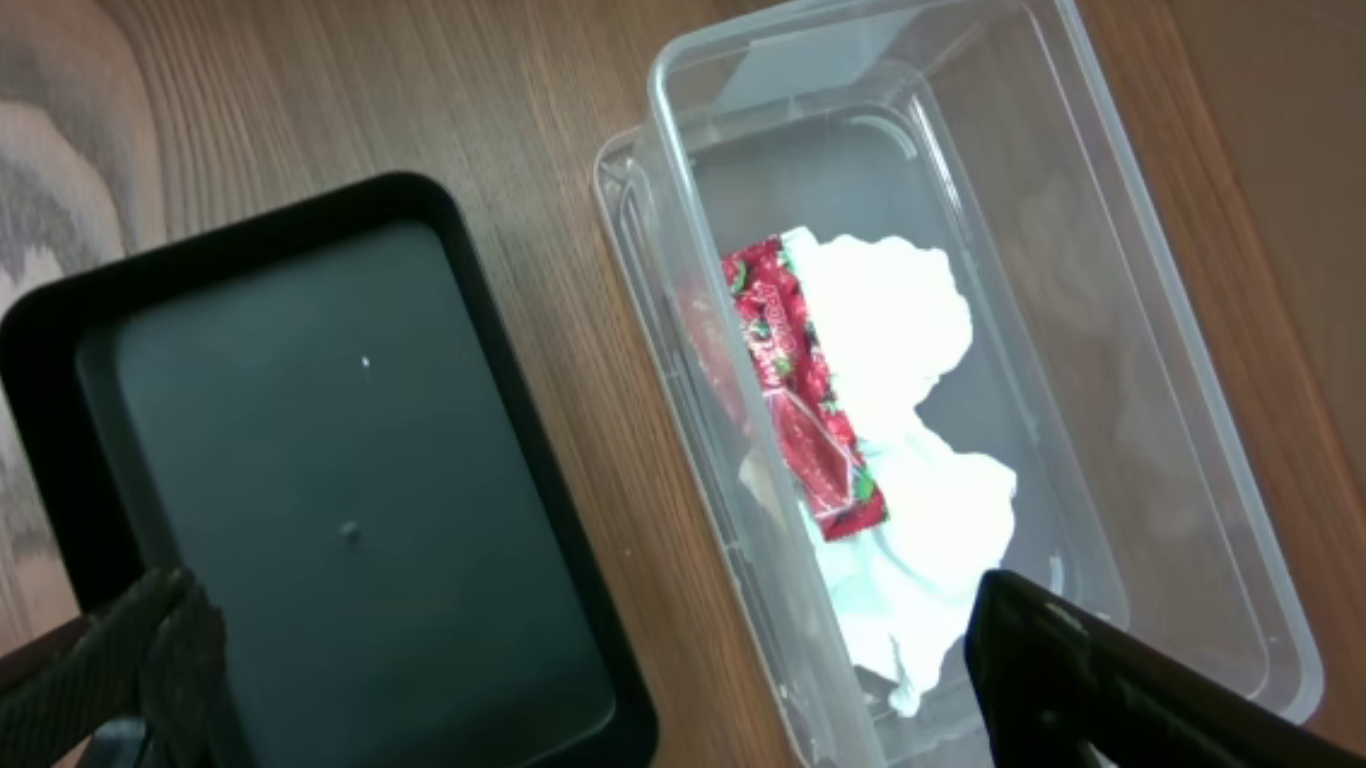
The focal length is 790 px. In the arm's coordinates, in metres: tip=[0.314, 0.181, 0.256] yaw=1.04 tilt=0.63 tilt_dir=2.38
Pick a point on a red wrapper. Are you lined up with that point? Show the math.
Red wrapper: pixel (816, 440)
Going straight down, the gripper lands at: (491, 496)
Error right in the image ≈ 0.140 m
Error up in the image ≈ 0.026 m
Image right, in the arm's axes = (cos(yaw), sin(yaw)) = (cos(1.04), sin(1.04)) = (0.506, 0.862)
Image up, in the arm's axes = (-sin(yaw), cos(yaw)) = (-0.862, 0.506)
Move = error right × image right + error up × image up = 0.140 × (0.506, 0.862) + 0.026 × (-0.862, 0.506) = (0.048, 0.134) m
Target = tip + move = (0.314, 0.181) + (0.048, 0.134) = (0.362, 0.315) m
Length of the move = √(0.048² + 0.134²) = 0.142 m
Lined up (within 0.02 m)? 0.142 ≥ 0.02, so no
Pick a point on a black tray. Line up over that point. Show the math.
Black tray: pixel (281, 426)
Going straight down, the gripper lands at: (491, 496)
Error right in the image ≈ -0.094 m
Error up in the image ≈ 0.030 m
Image right, in the arm's axes = (cos(yaw), sin(yaw)) = (cos(1.04), sin(1.04)) = (0.506, 0.862)
Image up, in the arm's axes = (-sin(yaw), cos(yaw)) = (-0.862, 0.506)
Move = error right × image right + error up × image up = -0.094 × (0.506, 0.862) + 0.030 × (-0.862, 0.506) = (-0.073, -0.066) m
Target = tip + move = (0.314, 0.181) + (-0.073, -0.066) = (0.241, 0.115) m
Length of the move = √((-0.073)² + (-0.066)²) = 0.098 m
Lined up before the move (within 0.02 m)? 0.098 ≥ 0.02, so no
